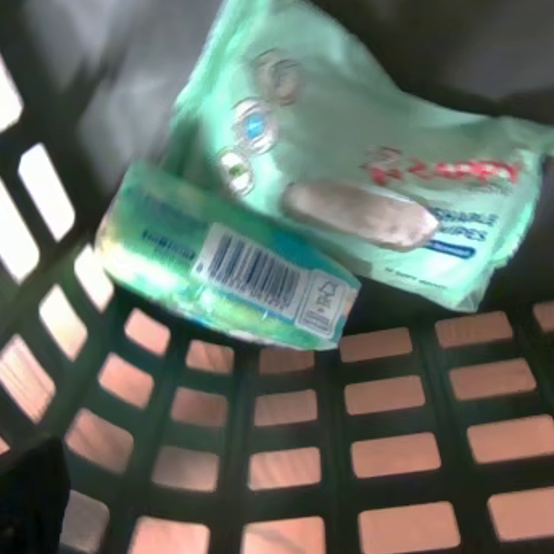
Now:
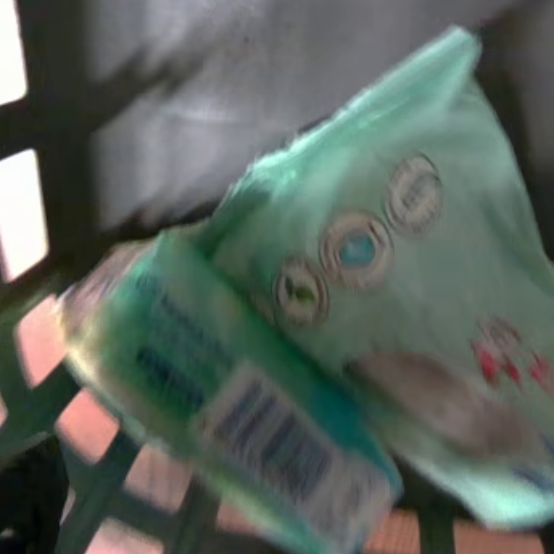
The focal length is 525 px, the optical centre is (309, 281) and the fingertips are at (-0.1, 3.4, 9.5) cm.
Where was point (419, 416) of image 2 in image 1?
[352, 234]
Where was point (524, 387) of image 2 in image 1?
[408, 182]
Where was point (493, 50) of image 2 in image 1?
out of view
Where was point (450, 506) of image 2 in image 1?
[429, 315]
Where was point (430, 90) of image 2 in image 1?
[256, 5]
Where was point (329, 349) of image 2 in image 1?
[267, 201]
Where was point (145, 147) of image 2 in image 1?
[112, 124]
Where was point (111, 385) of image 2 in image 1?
[132, 259]
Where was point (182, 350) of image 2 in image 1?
[170, 225]
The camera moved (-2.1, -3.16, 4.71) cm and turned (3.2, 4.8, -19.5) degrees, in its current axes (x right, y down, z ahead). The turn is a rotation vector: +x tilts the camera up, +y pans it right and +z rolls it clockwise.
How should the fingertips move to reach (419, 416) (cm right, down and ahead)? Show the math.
In image 1: (352, 234)
Lens distortion: small
With the camera's turn undone = (352, 234) rotated by (-3.2, -4.8, 19.5) degrees = (317, 273)
Shift in y = 273 - 416 = -143 px
Pixels from centre = 273 - 281 = -8 px
Depth = (focal length * move down - pixels from centre * move ahead) / shift = (525 * (-3.16) - (-8) * 4.71) / (-143) = (-1659 - (-37.68)) / (-143) = -1621.32 / (-143) = 11.3 cm
Right of the camera = (x - centre x) * depth / focal length = (419 - 309) * 11.3 / 525 = 2.4 cm
Down from the camera = (y - centre y) * depth / focal length = (416 - 281) * 11.3 / 525 = 2.9 cm
Offset = (right, down, depth) - fingertips = (2.4, 2.9, 11.3) - (-0.1, 3.4, 9.5) = (2.5, -0.5, 1.8) cm
Between the fingers? no
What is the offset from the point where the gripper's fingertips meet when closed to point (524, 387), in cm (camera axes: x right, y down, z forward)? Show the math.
In image 1: (408, 182)
Lens distortion: small
With the camera's turn undone = (408, 182) rotated by (-3.2, -4.8, 19.5) degrees = (385, 243)
Shift in y = 243 - 387 = -144 px
Pixels from centre = 243 - 281 = -38 px
Depth = (focal length * move down - pixels from centre * move ahead) / shift = (525 * (-3.16) - (-38) * 4.71) / (-144) = (-1659 - (-178.98)) / (-144) = -1480.02 / (-144) = 10.3 cm
Right of the camera = (x - centre x) * depth / focal length = (524 - 309) * 10.3 / 525 = 4.2 cm
Down from the camera = (y - centre y) * depth / focal length = (387 - 281) * 10.3 / 525 = 2.1 cm
Offset = (right, down, depth) - fingertips = (4.2, 2.1, 10.3) - (-0.1, 3.4, 9.5) = (4.3, -1.3, 0.8) cm
Between the fingers? maybe
